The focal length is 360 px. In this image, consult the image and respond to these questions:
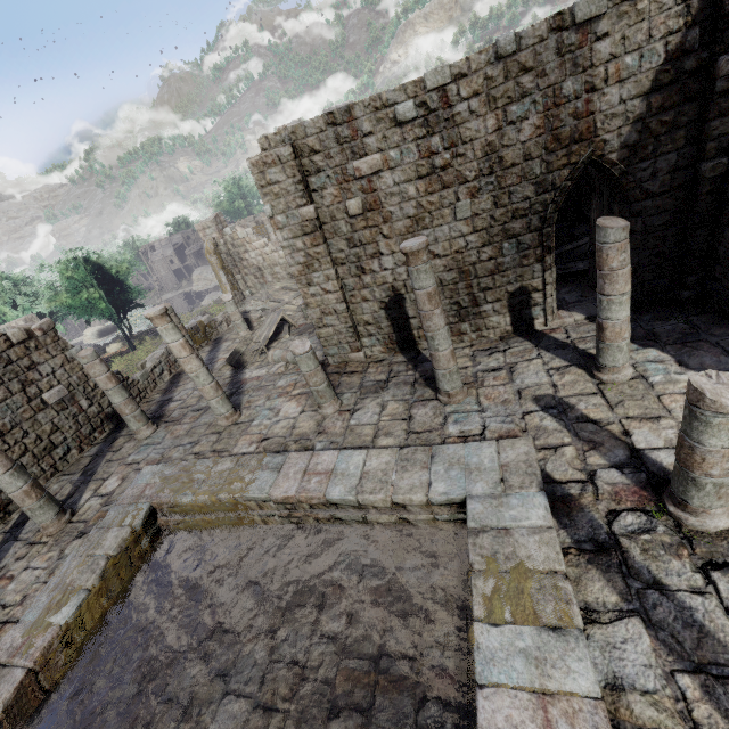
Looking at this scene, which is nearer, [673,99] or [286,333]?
[673,99]

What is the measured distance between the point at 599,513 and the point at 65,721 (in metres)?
9.07

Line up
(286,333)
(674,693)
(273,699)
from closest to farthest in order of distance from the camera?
(674,693) → (273,699) → (286,333)

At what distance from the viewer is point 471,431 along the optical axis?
793 centimetres

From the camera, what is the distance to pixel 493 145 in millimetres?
8562

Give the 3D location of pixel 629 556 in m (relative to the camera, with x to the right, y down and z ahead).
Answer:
(3.61, 2.62, 4.97)

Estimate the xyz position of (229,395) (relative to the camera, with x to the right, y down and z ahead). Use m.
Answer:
(-4.88, 1.13, 13.17)

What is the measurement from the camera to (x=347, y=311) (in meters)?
11.3

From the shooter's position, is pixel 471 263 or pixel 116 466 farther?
pixel 116 466

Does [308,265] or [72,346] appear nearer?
[308,265]

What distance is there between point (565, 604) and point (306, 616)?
3870mm

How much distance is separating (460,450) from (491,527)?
5.57 ft

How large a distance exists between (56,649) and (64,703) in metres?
0.92

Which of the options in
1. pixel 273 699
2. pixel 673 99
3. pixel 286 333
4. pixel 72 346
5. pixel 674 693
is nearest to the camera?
pixel 674 693

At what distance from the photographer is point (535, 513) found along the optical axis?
556 centimetres

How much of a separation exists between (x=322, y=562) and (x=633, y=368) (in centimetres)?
763

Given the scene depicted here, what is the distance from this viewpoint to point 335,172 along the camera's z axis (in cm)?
949

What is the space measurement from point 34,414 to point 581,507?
15295mm

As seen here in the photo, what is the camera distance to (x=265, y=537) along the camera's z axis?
7.52 meters

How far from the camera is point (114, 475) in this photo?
1084 cm

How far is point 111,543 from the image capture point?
8.00 meters

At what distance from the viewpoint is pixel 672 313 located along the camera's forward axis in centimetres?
908

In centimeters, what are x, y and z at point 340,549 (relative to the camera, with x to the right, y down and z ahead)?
(-45, 343, 676)
